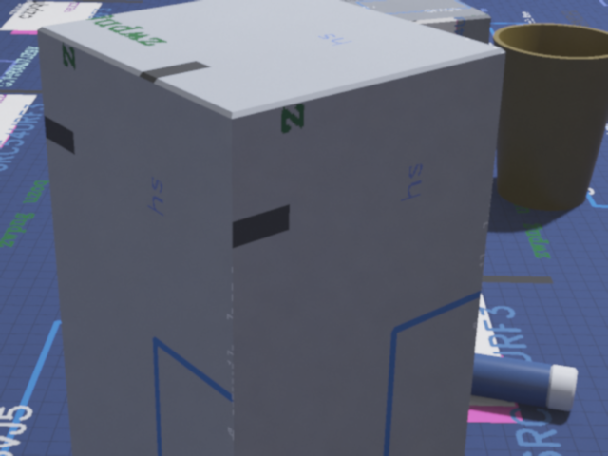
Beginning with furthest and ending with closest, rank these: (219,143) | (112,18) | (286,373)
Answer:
(112,18) → (286,373) → (219,143)

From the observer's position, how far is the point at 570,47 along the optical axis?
664 mm

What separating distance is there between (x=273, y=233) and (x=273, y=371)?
30 mm

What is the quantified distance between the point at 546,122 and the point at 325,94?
0.445 metres

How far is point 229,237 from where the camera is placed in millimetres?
193

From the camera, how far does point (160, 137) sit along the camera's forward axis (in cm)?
20.2

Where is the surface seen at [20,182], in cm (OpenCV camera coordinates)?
(-17.3, -2.7, 66.8)

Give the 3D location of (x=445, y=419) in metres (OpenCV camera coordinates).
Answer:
(0.033, 0.044, 0.254)

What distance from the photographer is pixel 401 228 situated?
0.724ft

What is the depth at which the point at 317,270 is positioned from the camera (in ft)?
0.686

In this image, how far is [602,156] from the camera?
730mm

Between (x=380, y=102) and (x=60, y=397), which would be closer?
(x=380, y=102)

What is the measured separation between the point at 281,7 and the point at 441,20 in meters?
0.082

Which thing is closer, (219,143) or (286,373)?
(219,143)

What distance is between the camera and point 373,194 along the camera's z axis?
8.34 inches

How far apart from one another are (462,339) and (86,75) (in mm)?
101

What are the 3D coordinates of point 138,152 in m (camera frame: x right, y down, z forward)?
(-0.032, -0.014, 0.210)

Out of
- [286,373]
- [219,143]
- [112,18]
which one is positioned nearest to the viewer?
[219,143]

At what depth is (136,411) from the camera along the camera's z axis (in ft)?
0.790

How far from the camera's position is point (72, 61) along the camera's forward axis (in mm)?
222

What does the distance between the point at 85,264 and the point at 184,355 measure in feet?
0.129

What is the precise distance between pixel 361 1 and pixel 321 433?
0.512ft

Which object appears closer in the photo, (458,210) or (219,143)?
(219,143)
